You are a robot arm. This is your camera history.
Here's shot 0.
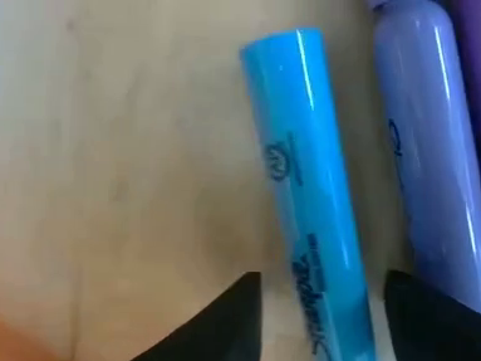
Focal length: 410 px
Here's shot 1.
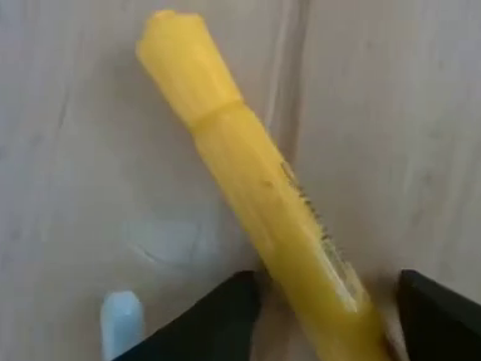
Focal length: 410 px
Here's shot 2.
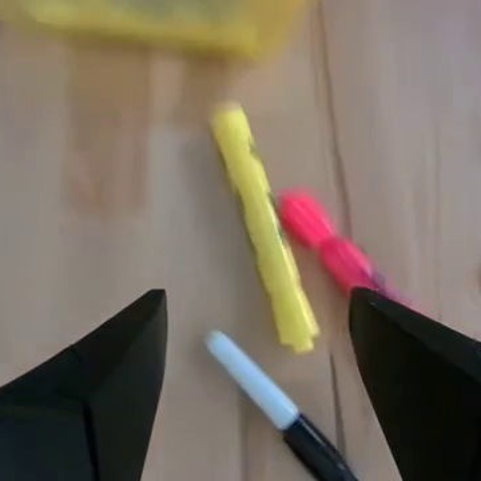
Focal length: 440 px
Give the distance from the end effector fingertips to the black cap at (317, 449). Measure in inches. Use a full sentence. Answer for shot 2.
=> The black cap at (317, 449) sits 4 inches from the gripper's fingertips.
